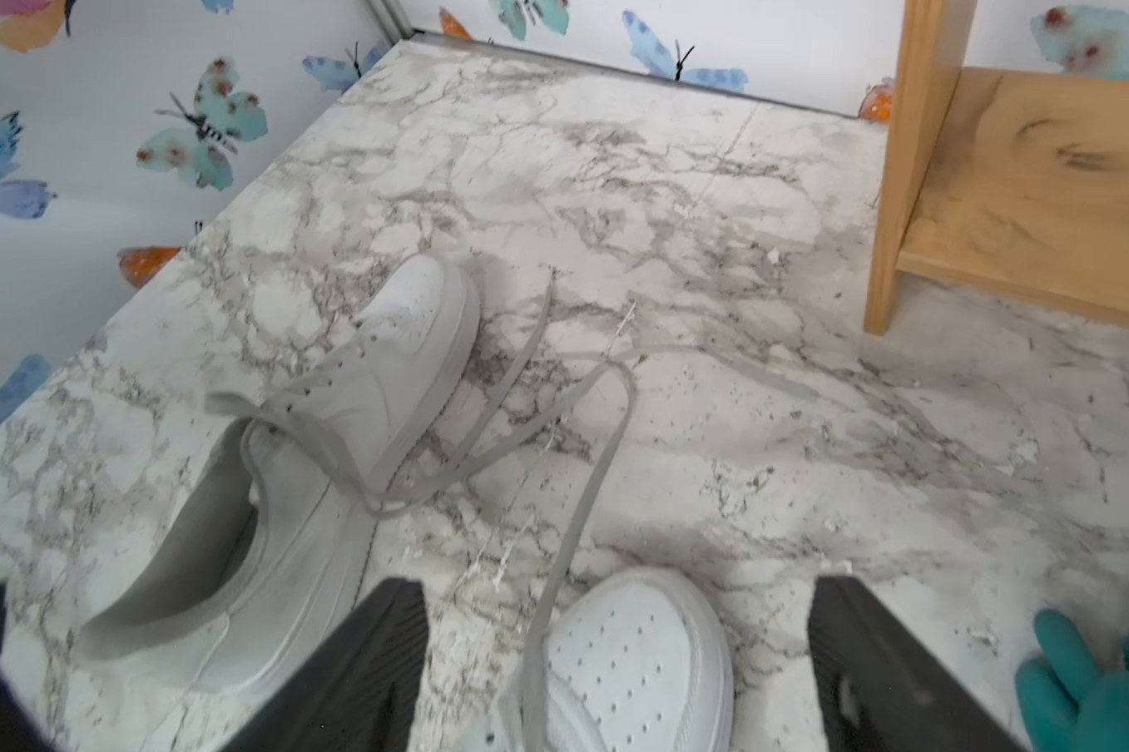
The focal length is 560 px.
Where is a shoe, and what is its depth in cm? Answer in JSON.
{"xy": [639, 655], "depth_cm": 24.1}
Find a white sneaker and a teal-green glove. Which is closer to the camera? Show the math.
White sneaker: pixel (245, 588), depth ≈ 27.6 cm
Teal-green glove: pixel (1094, 717), depth ≈ 20.9 cm
Compare the depths: 20.9 < 27.6
Closer to the camera: teal-green glove
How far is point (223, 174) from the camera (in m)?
0.687
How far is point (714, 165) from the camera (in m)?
0.467
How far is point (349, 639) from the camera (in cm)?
7.7
